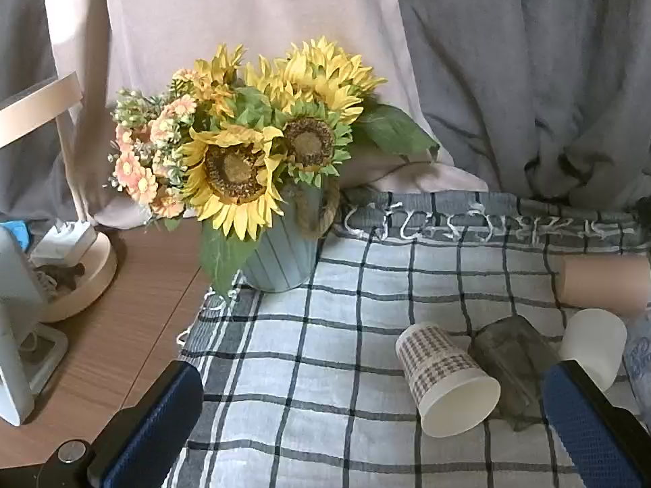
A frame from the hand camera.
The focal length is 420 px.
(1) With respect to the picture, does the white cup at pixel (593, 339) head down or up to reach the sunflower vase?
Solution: up
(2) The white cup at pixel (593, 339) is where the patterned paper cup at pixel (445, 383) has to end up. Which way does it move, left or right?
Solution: right
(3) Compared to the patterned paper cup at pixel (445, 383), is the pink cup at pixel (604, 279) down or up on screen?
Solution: up
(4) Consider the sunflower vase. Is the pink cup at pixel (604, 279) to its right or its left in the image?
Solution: right
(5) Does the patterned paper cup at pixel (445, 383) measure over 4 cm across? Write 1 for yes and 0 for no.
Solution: 1
